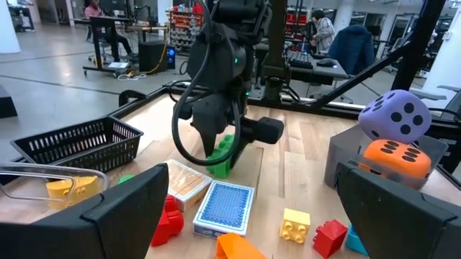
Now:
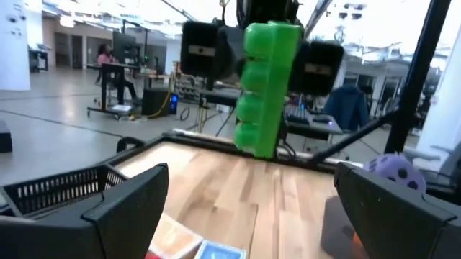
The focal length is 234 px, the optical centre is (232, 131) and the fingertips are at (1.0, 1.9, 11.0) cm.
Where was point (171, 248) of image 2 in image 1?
[182, 189]
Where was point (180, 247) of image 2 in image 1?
[191, 187]
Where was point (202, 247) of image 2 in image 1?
[212, 186]
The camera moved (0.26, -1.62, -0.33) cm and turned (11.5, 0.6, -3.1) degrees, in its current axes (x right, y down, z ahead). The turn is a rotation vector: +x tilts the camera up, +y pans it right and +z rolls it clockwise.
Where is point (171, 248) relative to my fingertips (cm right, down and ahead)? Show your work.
In image 1: (182, 189)
Lens distortion: small, but the shift is too small to rely on once the turn is undone
Depth ≈ 31.5 cm
Right of the camera ≈ -8.4 cm
Down from the camera ≈ 15.9 cm
From the fingertips = (right, down, depth) - fingertips = (-8.4, 15.9, 31.5) - (1.0, 1.9, 11.0) = (-9.4, 14.0, 20.5) cm
Between the fingers? no
